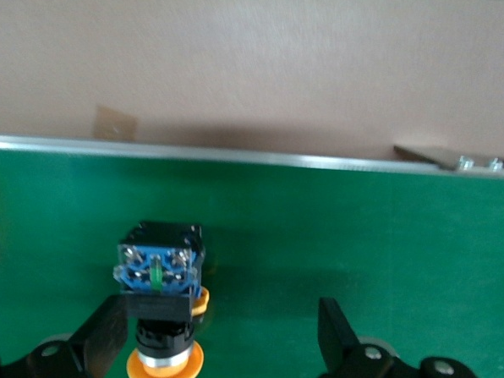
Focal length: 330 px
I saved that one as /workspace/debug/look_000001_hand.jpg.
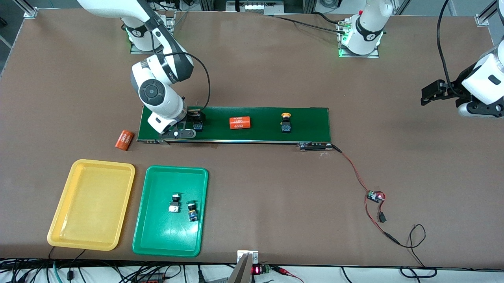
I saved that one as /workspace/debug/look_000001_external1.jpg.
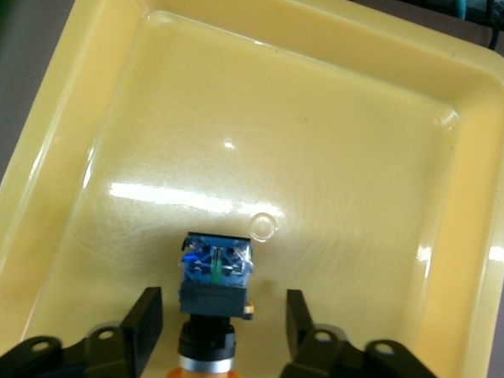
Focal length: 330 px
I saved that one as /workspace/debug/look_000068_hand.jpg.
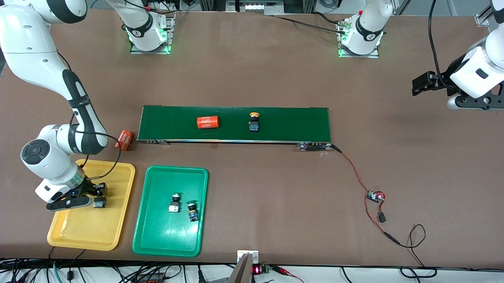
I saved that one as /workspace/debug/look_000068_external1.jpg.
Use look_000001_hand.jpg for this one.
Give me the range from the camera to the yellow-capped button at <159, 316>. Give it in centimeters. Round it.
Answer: About 15 cm
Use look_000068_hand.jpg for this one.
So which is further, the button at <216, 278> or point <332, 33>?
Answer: Point <332, 33>
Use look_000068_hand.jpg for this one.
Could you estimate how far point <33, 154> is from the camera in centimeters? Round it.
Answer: About 16 cm
